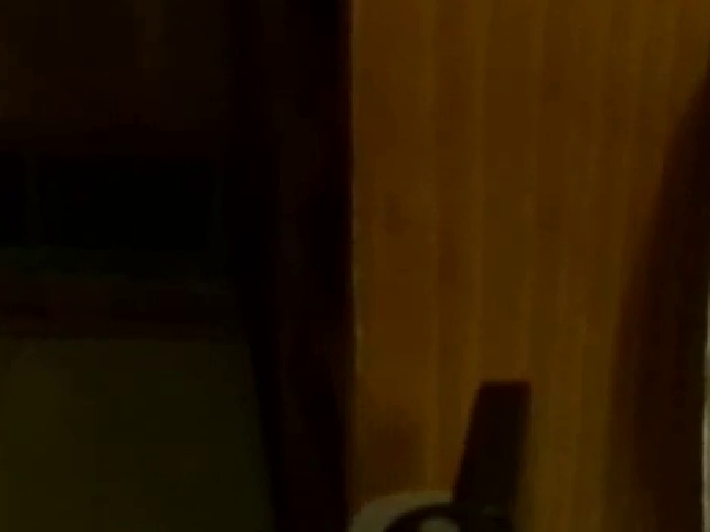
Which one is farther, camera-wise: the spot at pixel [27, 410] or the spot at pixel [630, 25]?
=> the spot at pixel [27, 410]
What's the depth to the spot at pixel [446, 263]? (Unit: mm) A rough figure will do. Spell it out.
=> one hundred seventy-three millimetres
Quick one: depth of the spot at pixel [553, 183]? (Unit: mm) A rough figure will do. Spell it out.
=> one hundred seventy-one millimetres
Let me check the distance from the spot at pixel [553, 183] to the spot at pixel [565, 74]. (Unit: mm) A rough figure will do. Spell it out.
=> sixteen millimetres
